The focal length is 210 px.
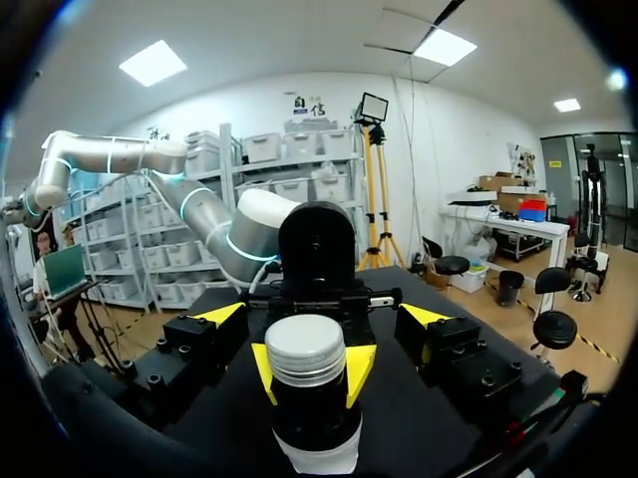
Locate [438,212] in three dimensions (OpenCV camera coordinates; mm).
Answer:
(1360, -258, 2230)

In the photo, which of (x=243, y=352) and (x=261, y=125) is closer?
(x=243, y=352)

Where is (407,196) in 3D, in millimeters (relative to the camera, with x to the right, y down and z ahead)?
(986, -444, 2322)

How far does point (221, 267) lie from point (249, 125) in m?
2.163

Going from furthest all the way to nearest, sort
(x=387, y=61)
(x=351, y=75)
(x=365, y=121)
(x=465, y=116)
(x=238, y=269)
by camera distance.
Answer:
(x=465, y=116) → (x=351, y=75) → (x=387, y=61) → (x=365, y=121) → (x=238, y=269)

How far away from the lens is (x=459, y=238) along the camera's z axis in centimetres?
234.0

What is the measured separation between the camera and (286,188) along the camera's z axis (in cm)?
164.2

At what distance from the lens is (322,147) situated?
1.757 metres

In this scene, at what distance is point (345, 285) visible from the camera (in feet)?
0.612

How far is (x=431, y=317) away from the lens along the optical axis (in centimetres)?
8.3

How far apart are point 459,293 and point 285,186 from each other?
1937mm

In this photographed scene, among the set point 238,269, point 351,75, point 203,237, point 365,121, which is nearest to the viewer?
point 238,269

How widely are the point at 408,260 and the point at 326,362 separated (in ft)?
8.637

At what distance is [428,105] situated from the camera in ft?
7.134

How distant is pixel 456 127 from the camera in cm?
226.8

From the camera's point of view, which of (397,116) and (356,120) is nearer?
(356,120)

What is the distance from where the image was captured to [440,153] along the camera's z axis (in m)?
2.294

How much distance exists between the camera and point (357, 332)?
0.438ft

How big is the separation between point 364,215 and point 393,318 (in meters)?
1.482

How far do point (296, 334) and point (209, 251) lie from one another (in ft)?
1.149

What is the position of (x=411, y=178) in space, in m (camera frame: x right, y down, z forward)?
(1.042, -0.662, 2.293)

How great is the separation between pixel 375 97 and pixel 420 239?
1764mm

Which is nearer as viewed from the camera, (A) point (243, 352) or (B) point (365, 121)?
(A) point (243, 352)
